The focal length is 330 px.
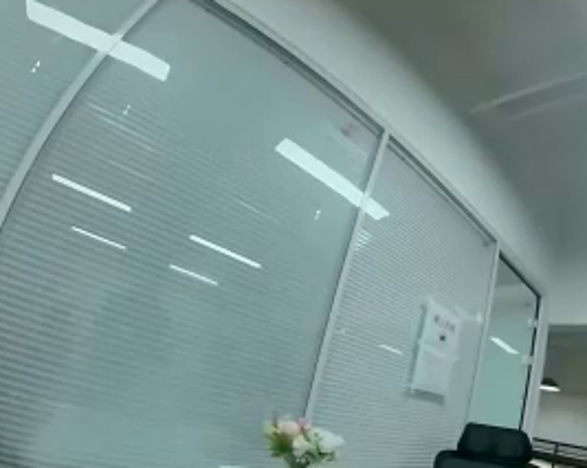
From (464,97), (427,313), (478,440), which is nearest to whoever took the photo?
(478,440)

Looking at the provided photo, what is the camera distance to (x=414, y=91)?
196.9 centimetres

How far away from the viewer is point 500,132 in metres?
2.46

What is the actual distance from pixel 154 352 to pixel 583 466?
2.90 metres

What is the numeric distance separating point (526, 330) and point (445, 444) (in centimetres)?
145.0

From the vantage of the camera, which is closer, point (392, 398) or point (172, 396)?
point (172, 396)

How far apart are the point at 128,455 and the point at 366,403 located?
3.096ft

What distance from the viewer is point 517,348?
2.13 m

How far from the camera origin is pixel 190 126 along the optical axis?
125.4 cm

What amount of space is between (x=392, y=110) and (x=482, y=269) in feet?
3.71

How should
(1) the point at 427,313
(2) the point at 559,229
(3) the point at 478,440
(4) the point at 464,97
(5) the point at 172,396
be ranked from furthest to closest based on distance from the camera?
(2) the point at 559,229, (4) the point at 464,97, (1) the point at 427,313, (3) the point at 478,440, (5) the point at 172,396

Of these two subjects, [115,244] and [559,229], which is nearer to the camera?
[115,244]

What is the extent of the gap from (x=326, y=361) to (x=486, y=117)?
2.26m

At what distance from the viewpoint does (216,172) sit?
1.26 meters

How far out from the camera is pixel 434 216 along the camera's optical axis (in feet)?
5.94

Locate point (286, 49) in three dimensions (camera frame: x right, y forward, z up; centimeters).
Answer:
(-6.2, 151.5, 80.3)

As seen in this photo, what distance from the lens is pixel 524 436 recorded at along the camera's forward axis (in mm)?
1054

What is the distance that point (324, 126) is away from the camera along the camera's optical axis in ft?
5.08

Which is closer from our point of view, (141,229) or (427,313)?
(141,229)

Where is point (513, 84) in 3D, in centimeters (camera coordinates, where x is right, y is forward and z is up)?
(155.7, 228.2, 128.3)

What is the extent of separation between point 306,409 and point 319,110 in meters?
1.26

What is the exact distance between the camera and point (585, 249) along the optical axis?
8.079 feet

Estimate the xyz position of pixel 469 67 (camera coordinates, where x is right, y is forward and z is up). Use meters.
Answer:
(1.196, 2.335, 1.346)
